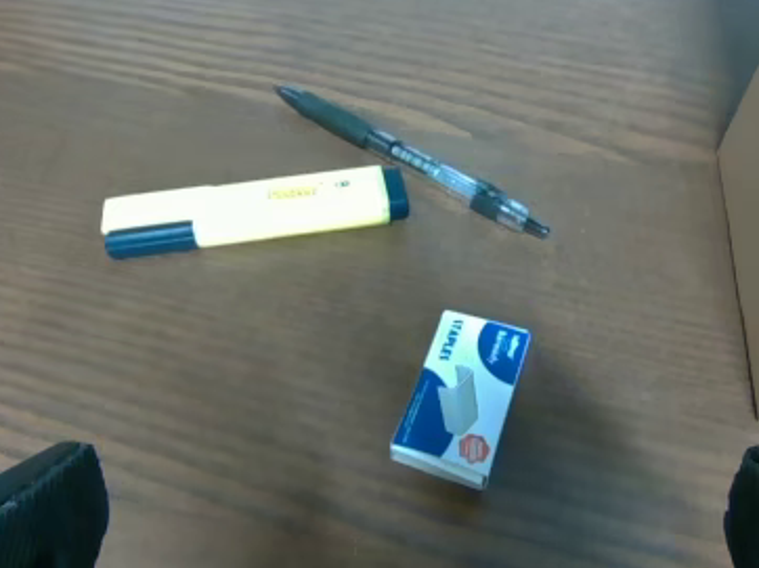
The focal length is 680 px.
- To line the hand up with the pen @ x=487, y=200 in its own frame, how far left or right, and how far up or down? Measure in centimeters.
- Right 3.1 centimeters, then down 3.5 centimeters.
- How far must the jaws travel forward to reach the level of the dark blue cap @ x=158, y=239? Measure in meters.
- 0.160 meters.
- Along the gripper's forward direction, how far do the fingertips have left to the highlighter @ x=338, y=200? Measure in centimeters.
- 17.6 centimeters.
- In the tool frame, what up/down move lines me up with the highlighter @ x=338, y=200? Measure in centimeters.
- Down 3.1 centimeters.
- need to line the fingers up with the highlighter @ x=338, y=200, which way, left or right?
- Left.
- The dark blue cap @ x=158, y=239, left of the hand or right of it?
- Left.
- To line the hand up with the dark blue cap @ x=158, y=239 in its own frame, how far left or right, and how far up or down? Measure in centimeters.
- Left 9.5 centimeters, then down 4.0 centimeters.
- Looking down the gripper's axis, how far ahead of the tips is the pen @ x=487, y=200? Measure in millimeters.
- 187 millimeters.
